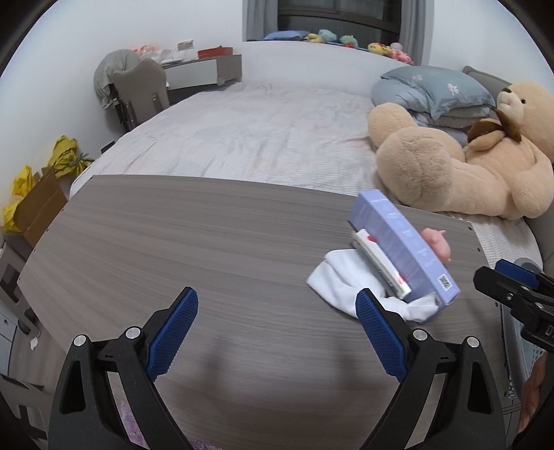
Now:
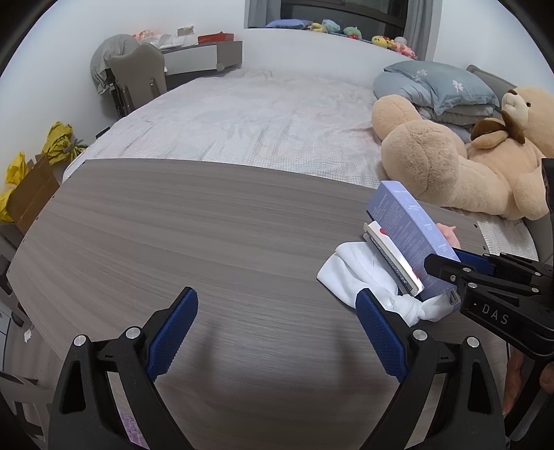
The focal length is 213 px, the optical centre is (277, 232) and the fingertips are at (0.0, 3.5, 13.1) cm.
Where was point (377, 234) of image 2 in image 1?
[364, 241]
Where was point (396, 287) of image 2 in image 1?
[384, 290]
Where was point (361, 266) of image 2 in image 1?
[348, 271]
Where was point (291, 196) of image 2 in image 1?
[284, 209]
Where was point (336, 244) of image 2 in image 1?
[325, 252]
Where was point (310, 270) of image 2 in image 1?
[300, 276]
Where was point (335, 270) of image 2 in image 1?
[324, 275]
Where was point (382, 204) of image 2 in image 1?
[362, 214]
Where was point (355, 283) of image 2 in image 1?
[342, 287]
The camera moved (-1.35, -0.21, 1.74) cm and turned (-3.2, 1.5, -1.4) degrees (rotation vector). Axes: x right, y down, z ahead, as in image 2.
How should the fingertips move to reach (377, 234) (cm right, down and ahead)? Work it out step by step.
In image 1: (364, 241)
Lens distortion: too large to triangulate
Estimated depth: about 19.3 cm
Right of the camera: about 9.8 cm
Down from the camera: about 0.2 cm
From the fingertips = (right, down, depth) - fingertips = (9.8, 0.2, 19.3) - (0.0, 3.5, 13.1) = (9.8, -3.3, 6.2) cm
Between the fingers? no
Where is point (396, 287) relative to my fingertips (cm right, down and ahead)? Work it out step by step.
In image 1: (384, 290)
Lens distortion: too large to triangulate
Estimated depth: about 16.2 cm
Right of the camera: about 10.5 cm
Down from the camera: about 4.9 cm
From the fingertips = (right, down, depth) - fingertips = (10.5, 4.9, 16.2) - (0.0, 3.5, 13.1) = (10.5, 1.4, 3.1) cm
Between the fingers? no
